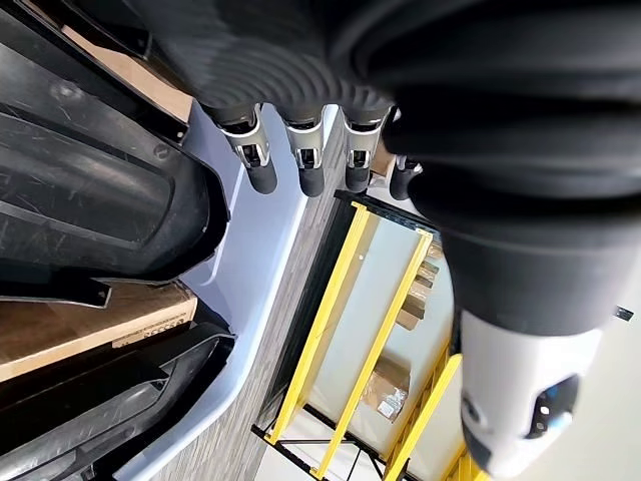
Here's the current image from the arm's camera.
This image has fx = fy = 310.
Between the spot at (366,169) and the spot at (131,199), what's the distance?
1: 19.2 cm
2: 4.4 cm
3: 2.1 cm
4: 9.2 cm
1

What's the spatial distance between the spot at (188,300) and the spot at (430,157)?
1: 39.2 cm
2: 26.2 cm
2

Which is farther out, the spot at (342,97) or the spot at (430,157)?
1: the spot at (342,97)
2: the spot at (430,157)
1

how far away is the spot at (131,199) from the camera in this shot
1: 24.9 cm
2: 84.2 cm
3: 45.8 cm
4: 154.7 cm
1

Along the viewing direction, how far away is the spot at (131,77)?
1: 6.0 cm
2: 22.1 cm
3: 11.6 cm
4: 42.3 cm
2

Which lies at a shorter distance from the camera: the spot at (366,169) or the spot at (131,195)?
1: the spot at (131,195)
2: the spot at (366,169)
2

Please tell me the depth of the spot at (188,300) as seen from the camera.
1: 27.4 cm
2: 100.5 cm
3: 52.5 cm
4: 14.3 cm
1

